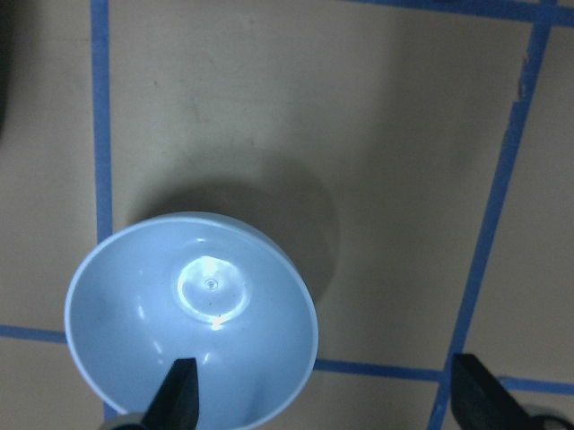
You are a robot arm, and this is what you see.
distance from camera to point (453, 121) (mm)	239
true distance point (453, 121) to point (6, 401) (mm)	369
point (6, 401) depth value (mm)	309
